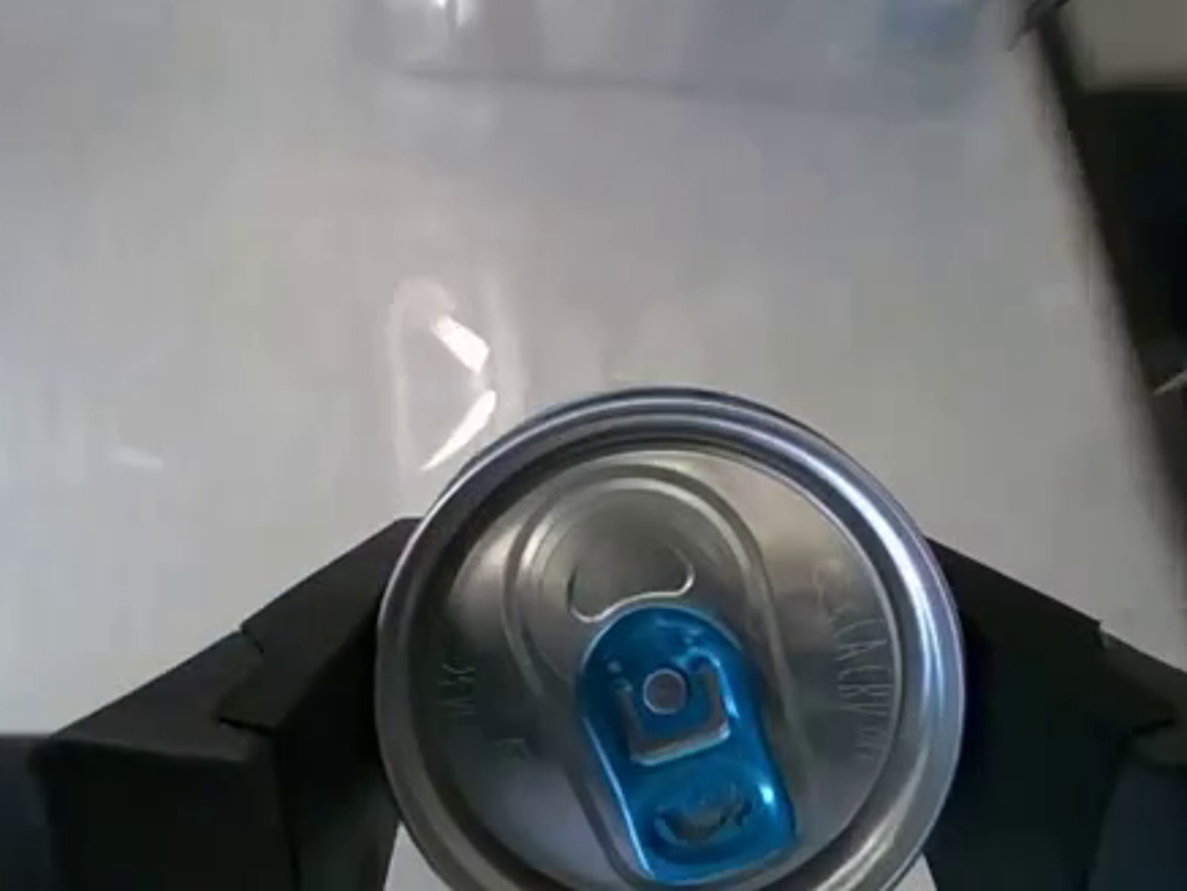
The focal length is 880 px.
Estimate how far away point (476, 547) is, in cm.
7.9
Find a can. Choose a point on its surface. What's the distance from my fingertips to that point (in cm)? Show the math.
Where the fingertips would meet: at (655, 564), depth ≈ 11.0 cm
Can: at (672, 677), depth ≈ 7.5 cm
Forward = object depth - fingertip depth = 7.5 - 11.0 = -3.5 cm
Right of the fingertips ≈ -0.2 cm
Down from the fingertips ≈ 0.4 cm
Distance = sqrt(forward^2 + right^2 + down^2) = sqrt((-3.5)^2 + (-0.2)^2 + 0.4^2) = 3.5 cm
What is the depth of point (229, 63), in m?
0.307
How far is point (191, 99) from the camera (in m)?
0.302
